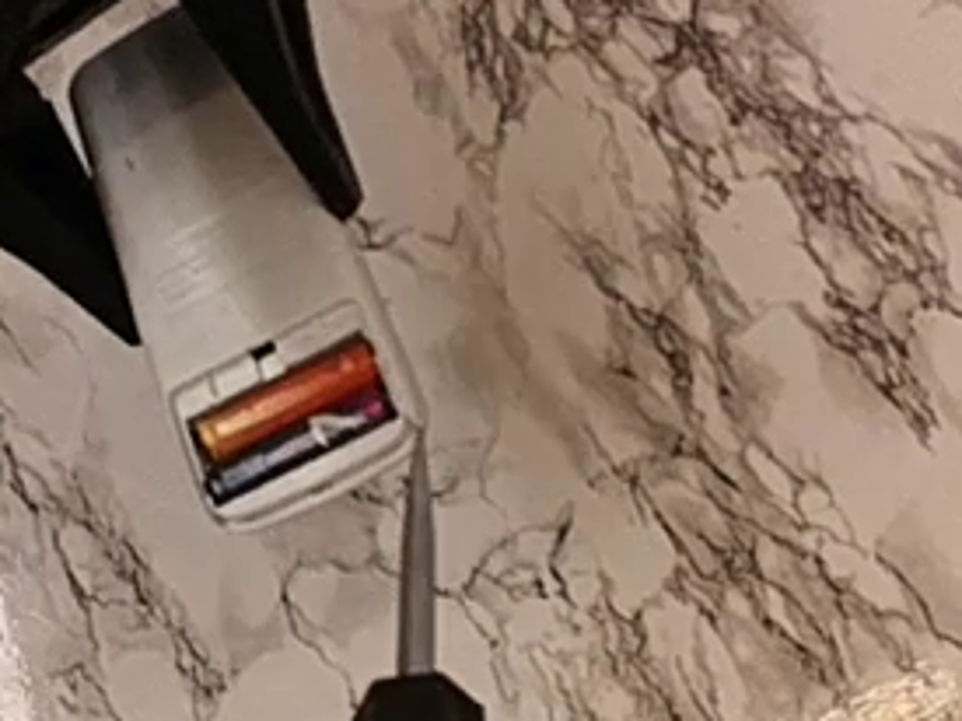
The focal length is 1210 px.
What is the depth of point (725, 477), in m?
0.403
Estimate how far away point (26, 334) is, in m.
0.456
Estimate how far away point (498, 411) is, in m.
0.423
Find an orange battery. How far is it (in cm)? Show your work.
Pixel: (344, 372)
Endpoints: (199, 446), (377, 357)
Apparent size = √((377 - 199)² + (446 - 357)²) = 199 px
Actual size ≈ 4.3 cm
Distance = focal length × actual size / apparent size = 1210 × 4.3 / 199 = 26.1 cm
